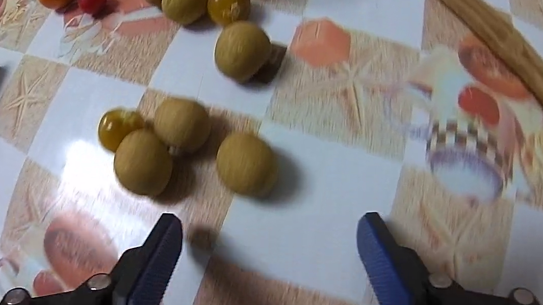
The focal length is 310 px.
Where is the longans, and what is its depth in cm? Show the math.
Position in the image: (246, 164)
Edge pixels: (240, 195), (255, 133)
Size in the image = √((255 − 240)² + (195 − 133)²) = 64 px
True size ≈ 2.5 cm
Depth = focal length × true size ÷ size in the image = 310 × 2.5 ÷ 64 = 12.1 cm
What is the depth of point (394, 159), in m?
0.130
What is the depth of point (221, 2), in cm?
14.7
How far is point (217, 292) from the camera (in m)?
0.119
